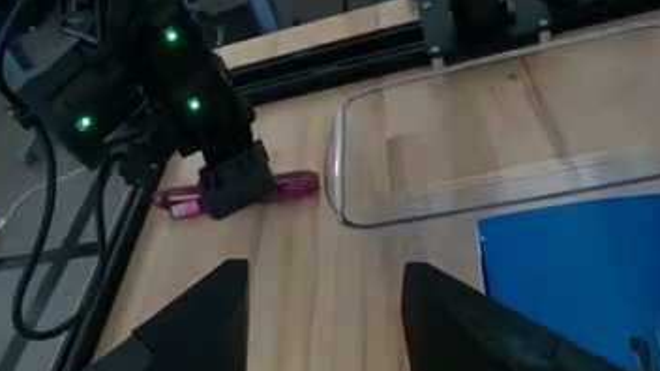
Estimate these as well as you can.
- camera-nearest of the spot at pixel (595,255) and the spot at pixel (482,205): the spot at pixel (595,255)
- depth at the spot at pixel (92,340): 19 inches
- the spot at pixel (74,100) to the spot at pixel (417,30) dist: 17 inches
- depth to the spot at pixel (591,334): 7 inches
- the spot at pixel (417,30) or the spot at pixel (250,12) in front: the spot at pixel (417,30)
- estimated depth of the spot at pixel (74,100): 15 inches
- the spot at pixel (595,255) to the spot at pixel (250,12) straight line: 119 inches
